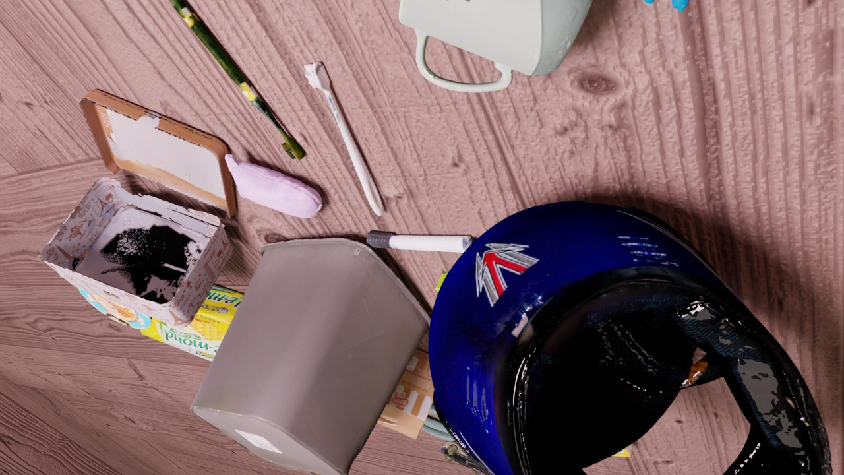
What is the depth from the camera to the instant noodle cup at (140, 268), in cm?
84.5
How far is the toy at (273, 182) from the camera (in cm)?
66.5
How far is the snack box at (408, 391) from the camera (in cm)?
84.6
